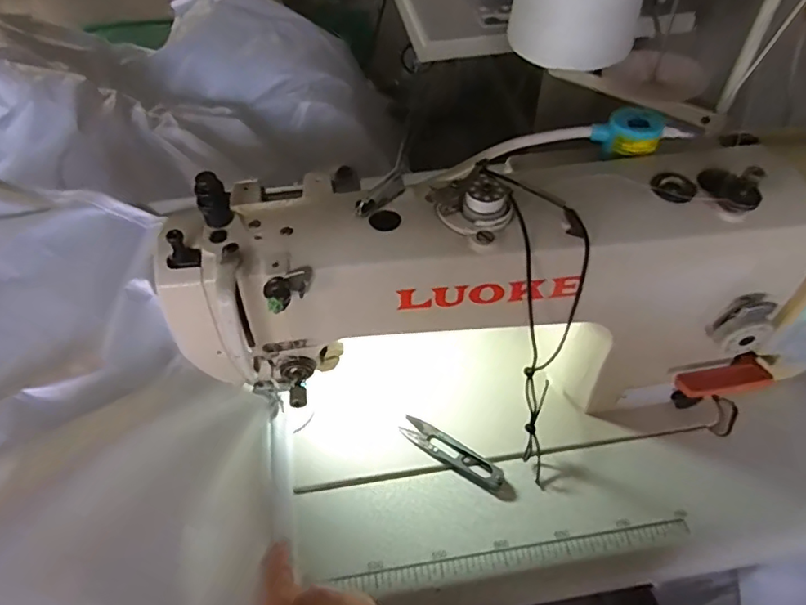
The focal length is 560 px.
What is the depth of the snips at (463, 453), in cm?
49.3
